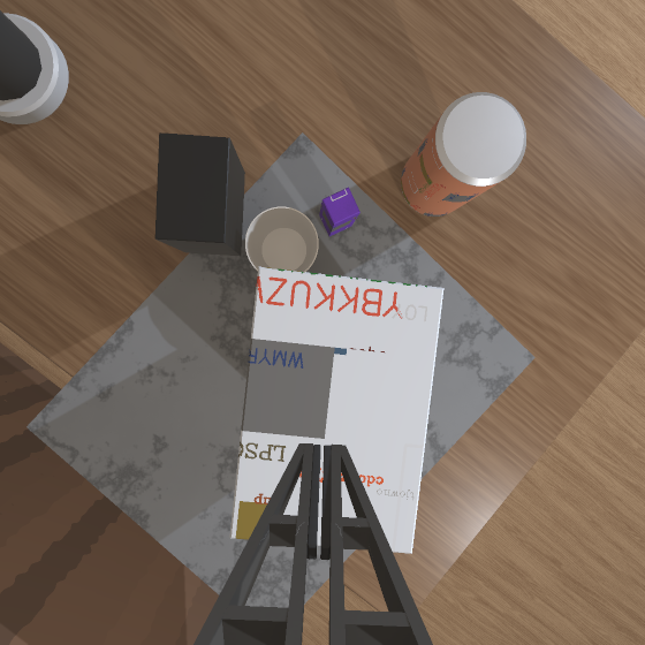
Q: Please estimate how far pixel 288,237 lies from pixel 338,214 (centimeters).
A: 7.9
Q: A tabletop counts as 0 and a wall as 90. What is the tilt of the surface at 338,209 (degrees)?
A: 0
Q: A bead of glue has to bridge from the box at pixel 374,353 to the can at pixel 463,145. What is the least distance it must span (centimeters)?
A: 9.8
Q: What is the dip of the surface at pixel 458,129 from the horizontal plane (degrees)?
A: 0
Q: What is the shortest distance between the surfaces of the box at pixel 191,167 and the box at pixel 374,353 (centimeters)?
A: 5.1
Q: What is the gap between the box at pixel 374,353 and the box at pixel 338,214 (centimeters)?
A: 5.4
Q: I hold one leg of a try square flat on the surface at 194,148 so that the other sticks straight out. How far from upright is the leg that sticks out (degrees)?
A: 0
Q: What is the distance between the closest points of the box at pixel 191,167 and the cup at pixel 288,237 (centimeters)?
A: 1.0
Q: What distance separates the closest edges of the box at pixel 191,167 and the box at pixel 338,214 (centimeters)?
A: 7.3
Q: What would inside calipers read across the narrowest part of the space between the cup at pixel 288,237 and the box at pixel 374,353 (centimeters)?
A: 0.5
